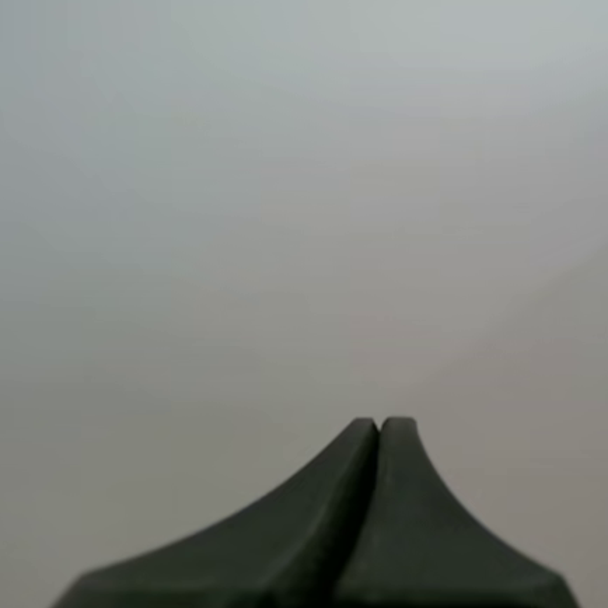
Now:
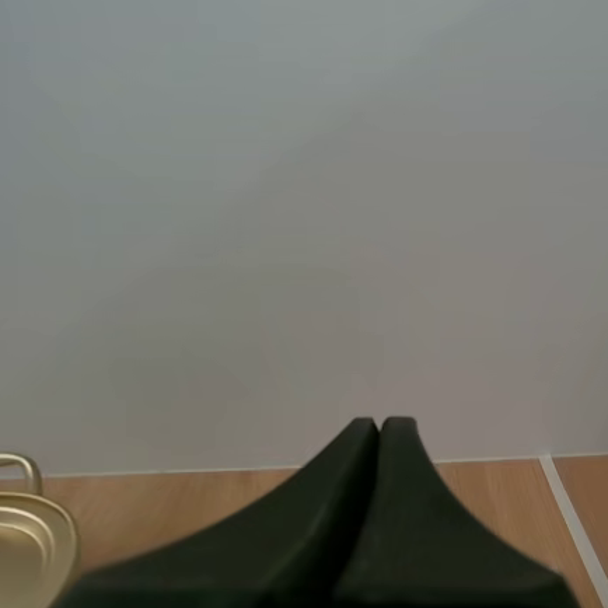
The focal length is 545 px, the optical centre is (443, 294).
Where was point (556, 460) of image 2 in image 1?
out of view
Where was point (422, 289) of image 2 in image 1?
hidden
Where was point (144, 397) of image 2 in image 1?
out of view
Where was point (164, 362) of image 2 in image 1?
out of view
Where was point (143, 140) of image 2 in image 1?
[184, 447]
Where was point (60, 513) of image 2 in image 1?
out of view
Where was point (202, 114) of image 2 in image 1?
[239, 423]
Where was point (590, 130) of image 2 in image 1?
[594, 423]
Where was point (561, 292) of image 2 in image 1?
[578, 569]
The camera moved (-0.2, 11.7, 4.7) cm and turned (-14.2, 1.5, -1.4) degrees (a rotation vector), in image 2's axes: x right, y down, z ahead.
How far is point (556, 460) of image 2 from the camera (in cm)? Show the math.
Match in image 1: out of view, so can't triangulate
Depth ~ 50.1 cm
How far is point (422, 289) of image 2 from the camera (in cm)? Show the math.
Match in image 1: hidden, so can't triangulate
Depth ~ 44.2 cm
